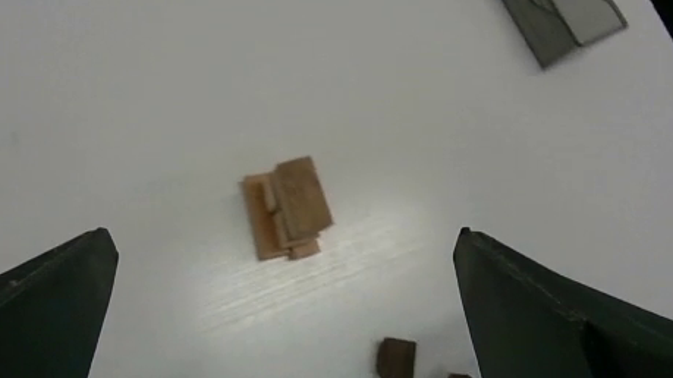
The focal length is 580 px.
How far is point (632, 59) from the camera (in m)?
0.699
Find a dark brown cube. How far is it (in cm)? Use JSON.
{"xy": [395, 352], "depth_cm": 49.8}
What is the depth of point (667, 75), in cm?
70.7
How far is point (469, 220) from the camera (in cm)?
57.5
